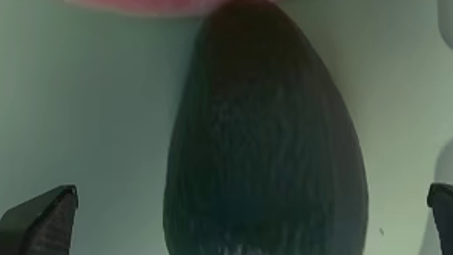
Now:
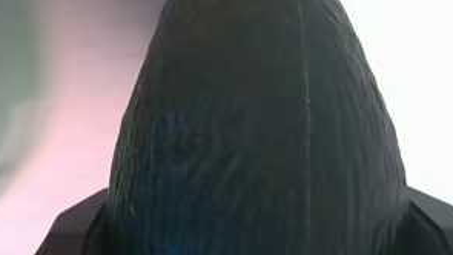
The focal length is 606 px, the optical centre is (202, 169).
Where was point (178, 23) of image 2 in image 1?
on the gripper
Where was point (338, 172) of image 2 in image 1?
moved
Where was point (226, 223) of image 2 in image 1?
moved
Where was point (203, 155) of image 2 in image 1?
moved
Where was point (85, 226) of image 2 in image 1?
on the gripper
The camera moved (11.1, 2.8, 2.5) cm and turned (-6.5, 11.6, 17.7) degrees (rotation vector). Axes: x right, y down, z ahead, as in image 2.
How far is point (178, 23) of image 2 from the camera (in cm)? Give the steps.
In image 1: it moves with the camera, so can't triangulate
Depth by eye ≈ 9.4 cm
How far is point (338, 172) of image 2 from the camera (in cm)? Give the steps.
In image 1: it moved, so can't triangulate
Depth by eye ≈ 8.7 cm
